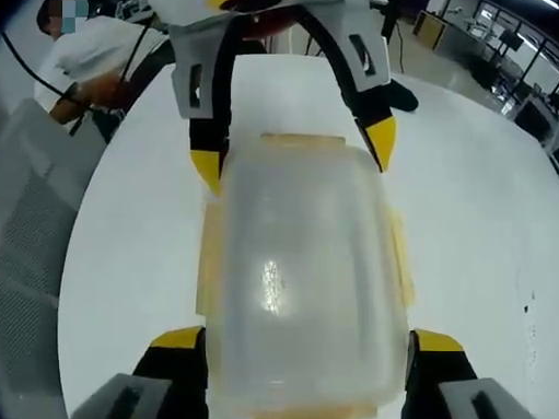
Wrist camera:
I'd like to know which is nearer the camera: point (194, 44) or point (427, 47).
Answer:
Point (194, 44), I think.
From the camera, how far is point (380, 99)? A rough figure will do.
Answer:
I'd estimate 11 cm.
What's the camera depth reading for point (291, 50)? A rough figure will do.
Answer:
Somewhere near 193 cm.
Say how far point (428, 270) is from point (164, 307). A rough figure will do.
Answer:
Roughly 25 cm in a straight line.
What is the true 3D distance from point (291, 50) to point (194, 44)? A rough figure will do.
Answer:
~238 cm
